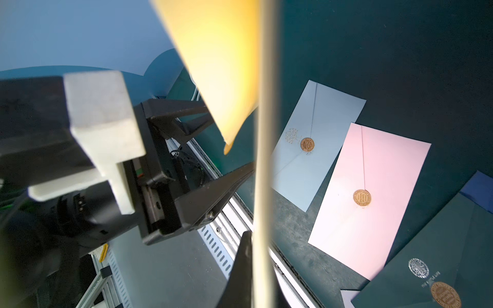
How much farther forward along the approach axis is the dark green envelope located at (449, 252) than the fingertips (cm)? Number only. 9.1
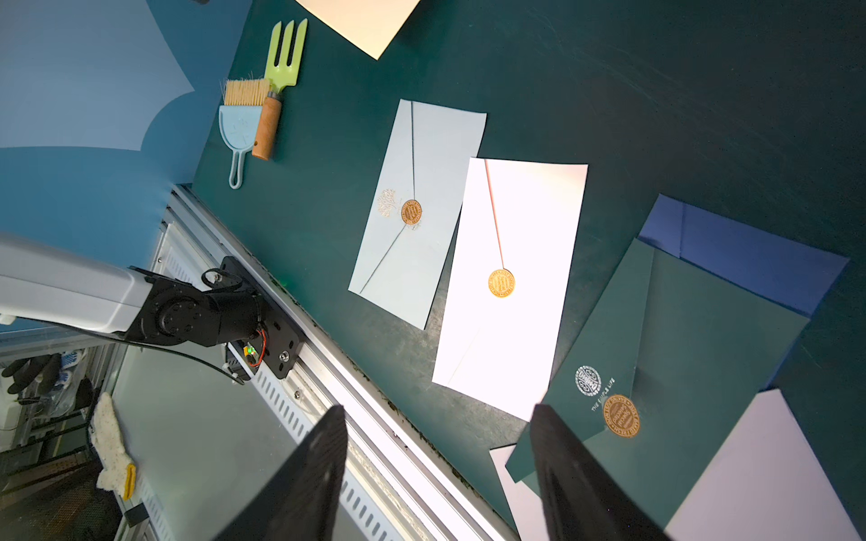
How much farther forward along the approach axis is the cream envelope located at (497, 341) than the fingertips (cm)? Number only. 16.6
